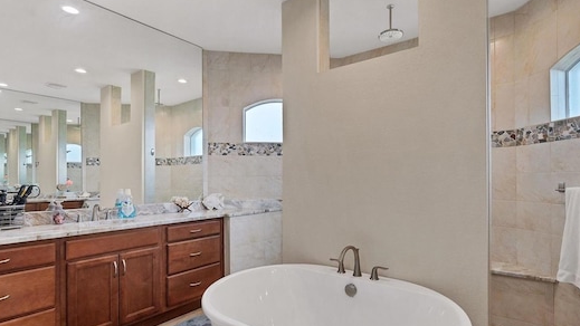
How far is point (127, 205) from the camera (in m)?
2.721
